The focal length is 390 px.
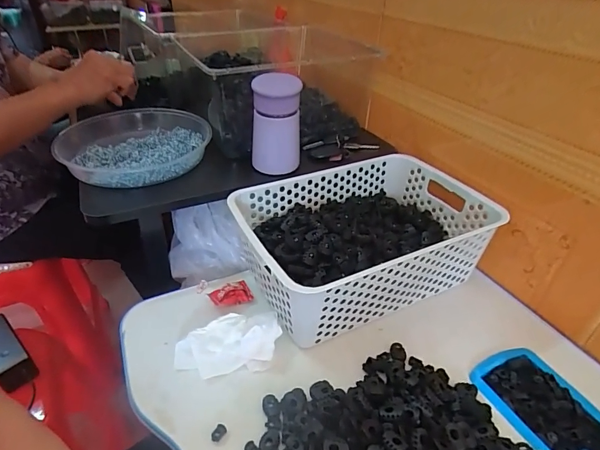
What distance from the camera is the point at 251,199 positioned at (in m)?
0.54

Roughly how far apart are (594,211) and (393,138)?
14.18 inches

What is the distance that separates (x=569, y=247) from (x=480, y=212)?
0.10 m

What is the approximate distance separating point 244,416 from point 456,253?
0.31 meters

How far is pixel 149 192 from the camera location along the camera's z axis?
0.56 m

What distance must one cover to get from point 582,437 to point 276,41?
93.6 centimetres

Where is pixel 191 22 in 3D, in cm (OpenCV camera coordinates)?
(-42.3, -78.5, 145.5)

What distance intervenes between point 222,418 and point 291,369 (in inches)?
3.50

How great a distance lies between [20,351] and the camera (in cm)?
59.3

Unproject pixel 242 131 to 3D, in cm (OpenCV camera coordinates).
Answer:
(-9.9, -16.1, 65.7)

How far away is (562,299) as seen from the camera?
19.24 inches

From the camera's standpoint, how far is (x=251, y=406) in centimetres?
39.9

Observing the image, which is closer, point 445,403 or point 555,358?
point 445,403

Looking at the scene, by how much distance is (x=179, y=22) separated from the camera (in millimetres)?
1509

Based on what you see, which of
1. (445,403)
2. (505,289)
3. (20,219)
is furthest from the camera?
(20,219)

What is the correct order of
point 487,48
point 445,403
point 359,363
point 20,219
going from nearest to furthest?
point 445,403
point 359,363
point 487,48
point 20,219

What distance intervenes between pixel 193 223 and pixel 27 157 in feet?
1.68

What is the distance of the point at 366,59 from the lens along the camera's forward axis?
663 mm

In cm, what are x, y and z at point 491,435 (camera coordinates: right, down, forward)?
(17.2, 19.0, 36.6)

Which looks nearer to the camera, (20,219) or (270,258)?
(270,258)

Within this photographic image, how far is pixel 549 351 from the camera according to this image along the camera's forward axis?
1.540 feet

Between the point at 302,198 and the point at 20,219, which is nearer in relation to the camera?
the point at 302,198

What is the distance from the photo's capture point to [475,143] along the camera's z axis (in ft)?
1.82
